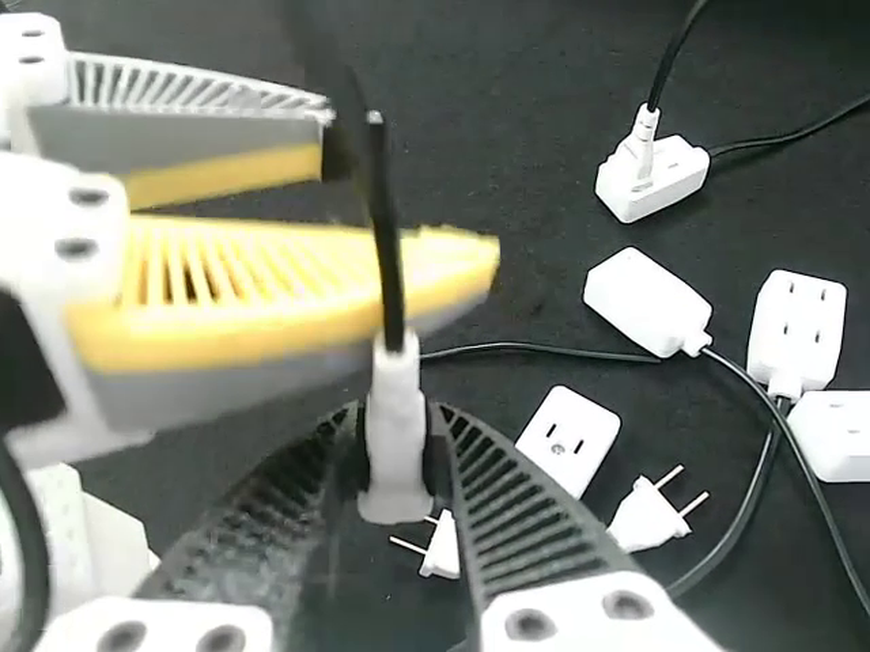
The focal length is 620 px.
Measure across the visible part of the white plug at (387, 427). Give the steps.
True size ≈ 1.1 cm
Endpoints: (364, 430), (427, 424)
Size in pixels = √((427 − 364)² + (430 − 424)²) = 63 px
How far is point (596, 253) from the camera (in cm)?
30.0
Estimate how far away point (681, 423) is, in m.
0.252
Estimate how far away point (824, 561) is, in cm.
21.9
